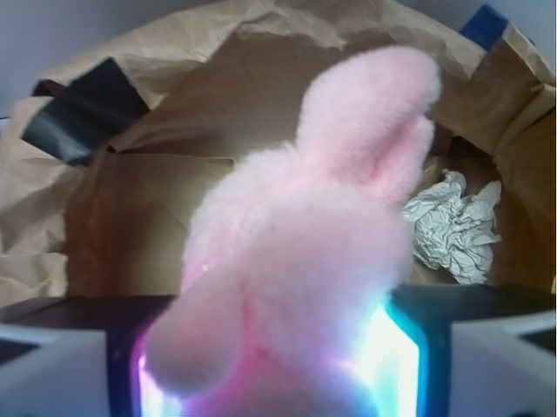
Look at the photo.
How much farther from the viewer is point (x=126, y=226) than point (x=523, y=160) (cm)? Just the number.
5.3
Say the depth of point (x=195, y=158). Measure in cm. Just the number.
18.6
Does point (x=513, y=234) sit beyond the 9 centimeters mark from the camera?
Yes
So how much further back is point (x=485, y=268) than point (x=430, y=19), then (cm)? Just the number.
4.7
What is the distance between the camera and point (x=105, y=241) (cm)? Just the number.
18.2
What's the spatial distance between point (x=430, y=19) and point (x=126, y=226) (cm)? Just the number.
19.6
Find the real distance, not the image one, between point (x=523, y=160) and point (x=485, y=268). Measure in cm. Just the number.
6.1
